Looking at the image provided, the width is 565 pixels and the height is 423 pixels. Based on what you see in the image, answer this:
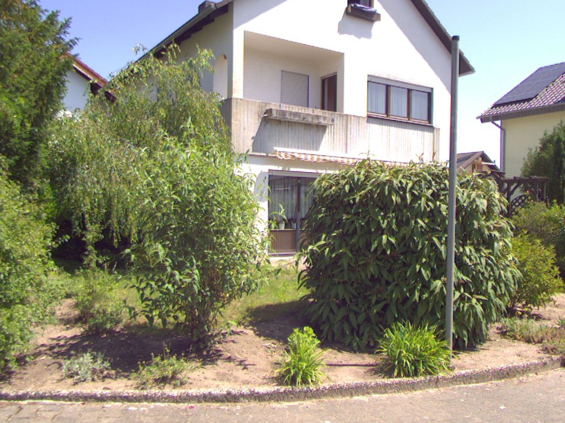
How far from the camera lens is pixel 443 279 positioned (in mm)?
4557

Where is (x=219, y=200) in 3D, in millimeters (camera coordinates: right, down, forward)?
(-564, -93, 4474)

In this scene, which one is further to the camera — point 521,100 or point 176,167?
point 521,100

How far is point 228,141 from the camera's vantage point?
433 inches

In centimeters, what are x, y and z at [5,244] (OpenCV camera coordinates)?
(-209, 24, 372)

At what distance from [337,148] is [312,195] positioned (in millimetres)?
7422

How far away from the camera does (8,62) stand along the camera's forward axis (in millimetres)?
6681

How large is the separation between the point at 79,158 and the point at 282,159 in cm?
502

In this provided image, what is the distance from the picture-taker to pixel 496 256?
532 cm

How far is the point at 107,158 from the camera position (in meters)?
9.39

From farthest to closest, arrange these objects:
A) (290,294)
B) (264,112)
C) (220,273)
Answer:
(264,112) > (290,294) > (220,273)

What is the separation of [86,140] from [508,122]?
24.3 m

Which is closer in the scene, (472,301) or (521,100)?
(472,301)

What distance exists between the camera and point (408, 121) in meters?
15.0

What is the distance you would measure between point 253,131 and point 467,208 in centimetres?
748

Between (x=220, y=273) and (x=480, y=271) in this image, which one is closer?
(x=220, y=273)

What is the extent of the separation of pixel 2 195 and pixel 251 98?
848 centimetres

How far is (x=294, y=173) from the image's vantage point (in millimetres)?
12855

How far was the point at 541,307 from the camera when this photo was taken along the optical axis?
710 centimetres

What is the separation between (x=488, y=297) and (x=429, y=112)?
37.4 feet

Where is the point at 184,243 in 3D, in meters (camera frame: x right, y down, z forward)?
(-0.89, 0.28, 4.54)

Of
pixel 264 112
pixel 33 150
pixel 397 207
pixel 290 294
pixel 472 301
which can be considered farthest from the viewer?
pixel 264 112

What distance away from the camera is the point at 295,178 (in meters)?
12.9
